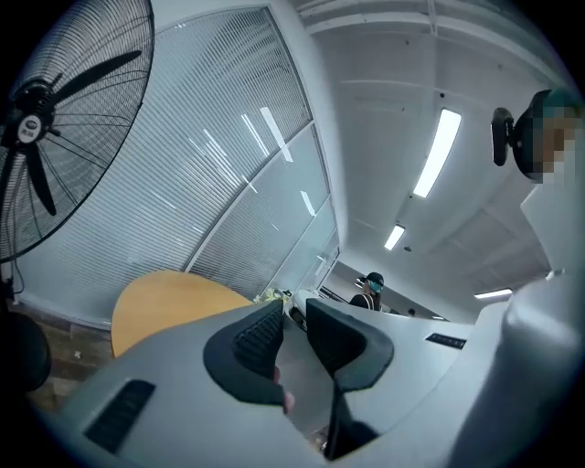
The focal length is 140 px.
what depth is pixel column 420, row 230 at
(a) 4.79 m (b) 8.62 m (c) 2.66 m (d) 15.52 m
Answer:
(c)
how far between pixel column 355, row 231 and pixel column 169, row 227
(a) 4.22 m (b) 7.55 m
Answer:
(a)
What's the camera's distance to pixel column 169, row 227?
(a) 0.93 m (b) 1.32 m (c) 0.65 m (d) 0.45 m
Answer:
(c)
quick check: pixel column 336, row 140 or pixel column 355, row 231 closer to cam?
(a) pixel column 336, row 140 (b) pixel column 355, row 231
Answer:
(a)
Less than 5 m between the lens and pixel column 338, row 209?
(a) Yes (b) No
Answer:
(a)
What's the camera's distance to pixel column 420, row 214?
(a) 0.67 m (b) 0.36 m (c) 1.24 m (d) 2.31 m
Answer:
(d)
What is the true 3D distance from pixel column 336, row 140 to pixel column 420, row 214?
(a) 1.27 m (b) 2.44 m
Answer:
(b)
